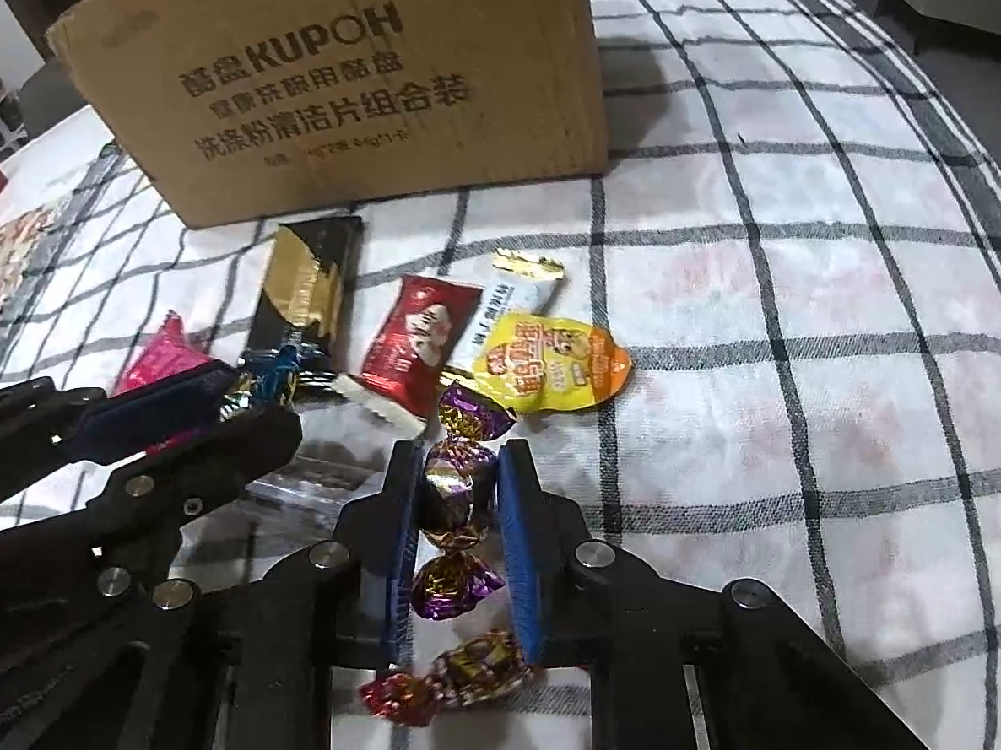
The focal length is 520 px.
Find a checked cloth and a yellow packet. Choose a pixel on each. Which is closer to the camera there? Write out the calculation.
Checked cloth: pixel (862, 413), depth ≈ 12.6 cm
Yellow packet: pixel (538, 364), depth ≈ 15.1 cm
Depths: 12.6 < 15.1
Closer to the camera: checked cloth
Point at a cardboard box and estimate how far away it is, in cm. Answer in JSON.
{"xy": [374, 25], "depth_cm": 16.2}
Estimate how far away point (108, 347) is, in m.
0.25
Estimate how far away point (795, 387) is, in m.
0.14
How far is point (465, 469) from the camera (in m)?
0.11
